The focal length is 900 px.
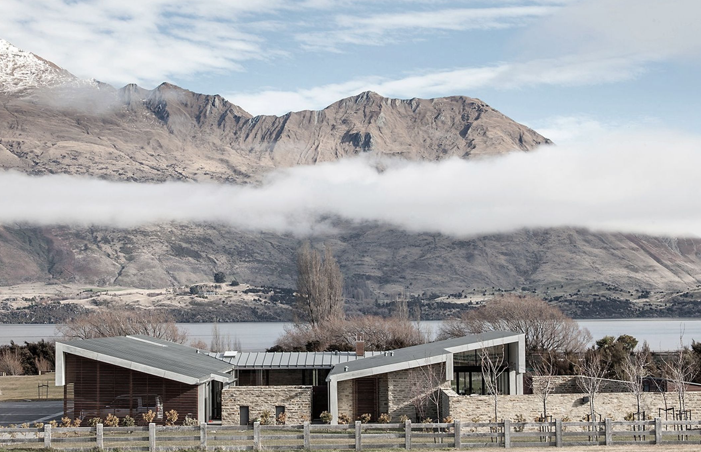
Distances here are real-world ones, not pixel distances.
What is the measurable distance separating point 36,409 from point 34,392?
1100 cm

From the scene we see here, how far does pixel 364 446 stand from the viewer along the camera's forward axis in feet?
91.5

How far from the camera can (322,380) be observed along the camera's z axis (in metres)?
45.0

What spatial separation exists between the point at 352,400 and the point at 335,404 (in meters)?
0.99

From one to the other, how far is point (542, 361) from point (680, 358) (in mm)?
23321

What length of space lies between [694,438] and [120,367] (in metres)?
21.0

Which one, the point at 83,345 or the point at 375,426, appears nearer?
the point at 375,426

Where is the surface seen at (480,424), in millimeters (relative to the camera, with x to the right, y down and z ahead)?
(4112, 6293, 28722)

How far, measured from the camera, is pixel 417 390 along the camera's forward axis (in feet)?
125

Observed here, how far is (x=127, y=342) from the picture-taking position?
43943mm

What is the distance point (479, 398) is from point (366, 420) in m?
4.97

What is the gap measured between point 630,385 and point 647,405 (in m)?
3.77

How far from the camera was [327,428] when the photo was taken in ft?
92.1

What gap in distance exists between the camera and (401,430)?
1247 inches

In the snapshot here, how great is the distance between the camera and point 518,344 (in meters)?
44.0

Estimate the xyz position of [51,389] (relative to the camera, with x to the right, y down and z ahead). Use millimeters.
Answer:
(-19730, 10779, 59142)

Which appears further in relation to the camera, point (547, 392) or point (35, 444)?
point (547, 392)

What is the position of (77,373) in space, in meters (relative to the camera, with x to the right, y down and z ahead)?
(-10.80, 5.85, 35.57)

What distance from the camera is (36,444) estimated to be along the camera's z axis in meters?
27.6

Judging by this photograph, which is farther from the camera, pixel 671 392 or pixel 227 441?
pixel 671 392

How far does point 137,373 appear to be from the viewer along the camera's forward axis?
3544 cm
